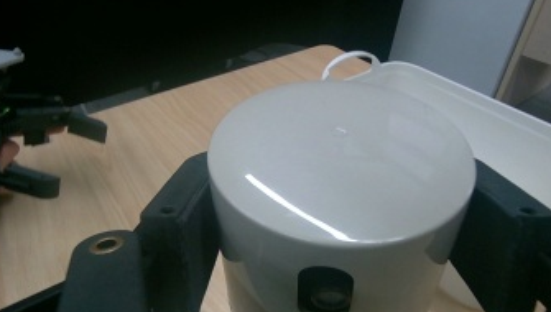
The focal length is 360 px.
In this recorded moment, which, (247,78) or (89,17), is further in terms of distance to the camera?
(89,17)

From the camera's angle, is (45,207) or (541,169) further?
(45,207)

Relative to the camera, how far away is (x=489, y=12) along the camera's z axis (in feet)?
4.451

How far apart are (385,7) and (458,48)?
37.3 centimetres

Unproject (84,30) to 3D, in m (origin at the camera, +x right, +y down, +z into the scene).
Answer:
(-0.506, -0.336, 0.974)

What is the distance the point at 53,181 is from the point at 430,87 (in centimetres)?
40.0

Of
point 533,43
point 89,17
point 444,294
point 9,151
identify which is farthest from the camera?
point 533,43

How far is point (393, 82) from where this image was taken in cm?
44.7

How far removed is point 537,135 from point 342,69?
35.1 centimetres

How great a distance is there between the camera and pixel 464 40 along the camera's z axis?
1.487 metres

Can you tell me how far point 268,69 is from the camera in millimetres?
634

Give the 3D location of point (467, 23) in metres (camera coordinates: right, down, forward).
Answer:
(0.814, -0.560, 1.446)

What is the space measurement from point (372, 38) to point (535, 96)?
0.923 meters

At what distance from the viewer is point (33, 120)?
36.5cm

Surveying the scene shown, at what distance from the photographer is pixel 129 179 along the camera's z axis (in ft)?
1.379

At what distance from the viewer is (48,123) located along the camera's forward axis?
0.375 m

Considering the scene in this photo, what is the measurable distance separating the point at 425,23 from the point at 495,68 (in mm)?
384

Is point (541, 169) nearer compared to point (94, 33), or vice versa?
point (541, 169)

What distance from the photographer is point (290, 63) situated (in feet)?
2.145

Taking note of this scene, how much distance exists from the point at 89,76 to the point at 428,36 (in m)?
1.415

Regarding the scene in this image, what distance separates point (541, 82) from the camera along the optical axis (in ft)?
5.605

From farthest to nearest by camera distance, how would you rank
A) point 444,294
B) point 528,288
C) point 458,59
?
point 458,59
point 444,294
point 528,288

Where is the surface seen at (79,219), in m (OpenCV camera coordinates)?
(-0.198, 0.064, 0.376)
